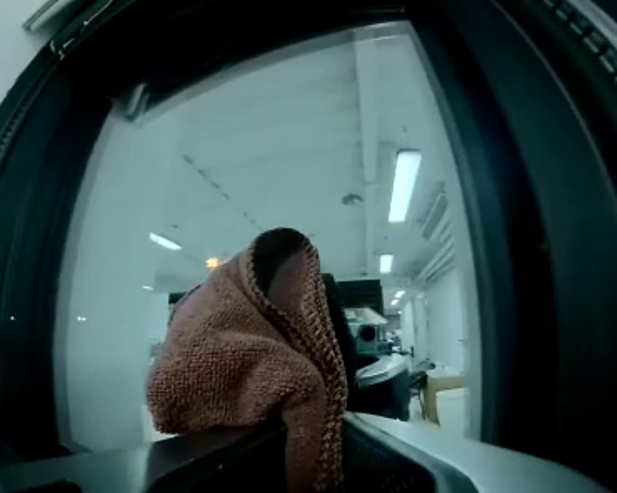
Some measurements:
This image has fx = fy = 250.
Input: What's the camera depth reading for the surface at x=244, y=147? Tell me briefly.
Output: Maybe 2213 millimetres.
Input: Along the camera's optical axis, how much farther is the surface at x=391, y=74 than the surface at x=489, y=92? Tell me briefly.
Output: The surface at x=391, y=74 sits 1341 millimetres further back.
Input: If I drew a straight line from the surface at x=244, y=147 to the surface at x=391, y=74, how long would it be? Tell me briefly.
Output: The distance is about 1323 millimetres.
